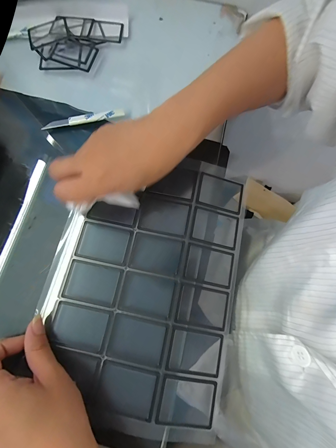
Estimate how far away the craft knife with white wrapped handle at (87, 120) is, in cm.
29.0
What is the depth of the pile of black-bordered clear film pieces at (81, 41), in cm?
32.2
